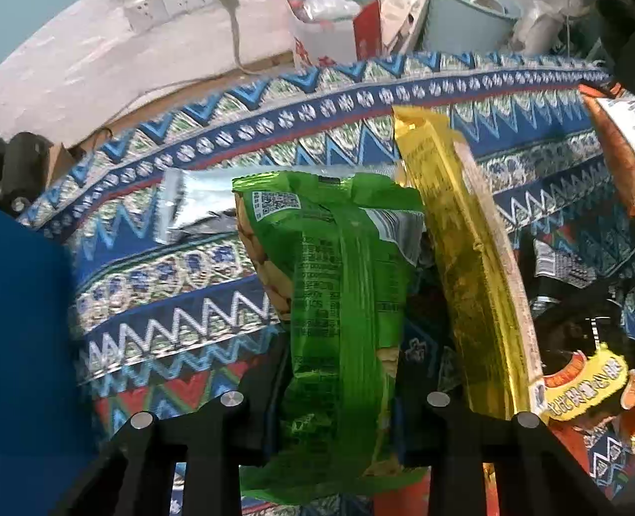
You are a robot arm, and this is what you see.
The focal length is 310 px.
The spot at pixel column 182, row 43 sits 0.513 metres from the camera.
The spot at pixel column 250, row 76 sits 0.657 metres from the camera.
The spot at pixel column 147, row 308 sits 0.144 metres from the camera.
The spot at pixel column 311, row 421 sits 0.078 metres from the camera.
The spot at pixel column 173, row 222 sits 0.147 metres from the camera.
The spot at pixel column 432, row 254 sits 0.164 metres from the camera.
